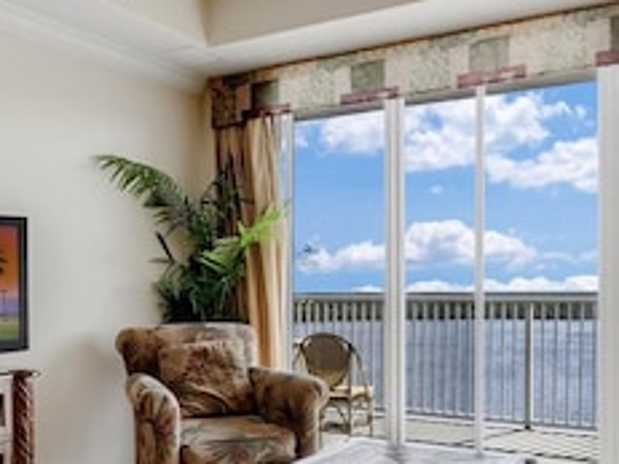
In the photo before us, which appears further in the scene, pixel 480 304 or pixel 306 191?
pixel 306 191

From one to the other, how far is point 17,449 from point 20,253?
0.85 m

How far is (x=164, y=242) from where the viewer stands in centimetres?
445

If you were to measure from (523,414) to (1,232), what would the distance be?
354cm

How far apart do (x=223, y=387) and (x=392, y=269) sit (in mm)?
1125

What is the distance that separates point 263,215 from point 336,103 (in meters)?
0.77

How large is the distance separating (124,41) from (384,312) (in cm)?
203

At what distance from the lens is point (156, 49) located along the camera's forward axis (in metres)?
4.21

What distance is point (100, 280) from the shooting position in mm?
4041

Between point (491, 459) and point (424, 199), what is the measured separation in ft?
6.38

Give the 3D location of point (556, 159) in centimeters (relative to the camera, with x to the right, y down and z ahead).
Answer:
(133, -37, 380)

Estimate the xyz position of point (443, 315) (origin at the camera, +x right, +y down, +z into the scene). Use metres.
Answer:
(0.96, 0.59, 4.96)

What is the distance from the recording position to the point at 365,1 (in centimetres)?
358

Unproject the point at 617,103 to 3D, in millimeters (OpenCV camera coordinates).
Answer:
(1487, -605, 3406)

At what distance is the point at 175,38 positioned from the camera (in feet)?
13.2

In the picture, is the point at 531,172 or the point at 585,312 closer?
the point at 531,172

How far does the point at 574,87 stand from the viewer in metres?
3.72

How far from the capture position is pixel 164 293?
4.33 meters

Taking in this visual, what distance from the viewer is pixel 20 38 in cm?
373

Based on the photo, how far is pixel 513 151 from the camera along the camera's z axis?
3894 millimetres

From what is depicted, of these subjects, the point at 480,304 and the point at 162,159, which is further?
the point at 162,159
